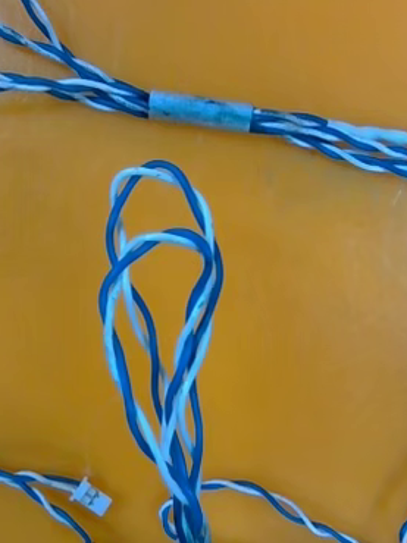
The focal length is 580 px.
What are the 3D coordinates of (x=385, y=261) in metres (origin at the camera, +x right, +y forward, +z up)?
(0.038, 0.123, 0.002)

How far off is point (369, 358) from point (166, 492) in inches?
2.15

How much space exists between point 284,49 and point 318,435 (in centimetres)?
8.1

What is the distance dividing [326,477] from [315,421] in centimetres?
1.4

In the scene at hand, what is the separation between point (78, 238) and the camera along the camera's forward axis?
4.73 inches

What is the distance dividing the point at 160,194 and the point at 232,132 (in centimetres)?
1.9

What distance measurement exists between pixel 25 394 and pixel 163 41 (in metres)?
0.077

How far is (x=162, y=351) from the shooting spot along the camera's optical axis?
124 mm

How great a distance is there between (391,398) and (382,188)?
0.046 meters

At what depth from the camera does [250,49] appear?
11.7 cm

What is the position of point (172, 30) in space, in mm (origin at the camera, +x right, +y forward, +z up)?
(-6, 116, 46)

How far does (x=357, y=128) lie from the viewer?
11.8 cm

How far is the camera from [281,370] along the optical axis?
0.411 feet

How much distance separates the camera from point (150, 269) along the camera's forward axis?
122 millimetres

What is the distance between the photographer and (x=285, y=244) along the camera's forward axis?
12.2 cm

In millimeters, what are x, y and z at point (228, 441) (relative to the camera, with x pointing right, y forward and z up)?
(6, 127, -38)

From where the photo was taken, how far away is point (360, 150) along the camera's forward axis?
0.118m

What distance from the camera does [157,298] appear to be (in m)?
0.122
